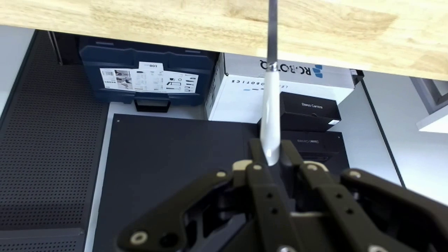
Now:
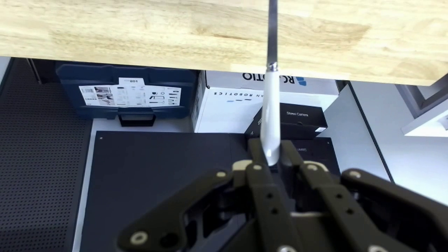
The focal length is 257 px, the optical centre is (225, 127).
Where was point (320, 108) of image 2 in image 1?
[334, 101]
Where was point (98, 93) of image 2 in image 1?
[117, 77]
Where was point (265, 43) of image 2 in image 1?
[293, 29]
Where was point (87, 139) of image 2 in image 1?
[103, 121]
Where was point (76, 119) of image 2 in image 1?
[94, 102]
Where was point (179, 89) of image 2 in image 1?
[196, 76]
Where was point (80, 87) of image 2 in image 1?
[101, 70]
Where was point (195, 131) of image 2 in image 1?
[209, 118]
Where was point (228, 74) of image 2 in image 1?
[247, 62]
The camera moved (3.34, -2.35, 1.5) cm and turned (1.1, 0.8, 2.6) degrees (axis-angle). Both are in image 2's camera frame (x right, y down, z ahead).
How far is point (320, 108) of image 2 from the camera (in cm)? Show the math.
Match in image 1: (334, 101)
Lens distortion: small
Without the rotation = (334, 101) rotated by (-1.1, -0.8, -2.6) degrees = (328, 101)
Shift in x = 328 − 320 = 8 px, too small to triangulate
Estimated depth ≈ 82.4 cm
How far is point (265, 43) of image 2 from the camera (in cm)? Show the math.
Match in image 1: (293, 29)
Lens distortion: small
Without the rotation = (293, 29) rotated by (-1.1, -0.8, -2.6) degrees = (284, 32)
Shift in x = 284 − 265 = 19 px
Pixels from centre = 284 − 225 = 59 px
Depth = (focal length × move right − pixels from centre × move ahead) / shift = (257 × 3.34 − 59 × 1.5) / 19 = (858.38 − 88.5) / 19 = 769.88 / 19 = 40.5 cm
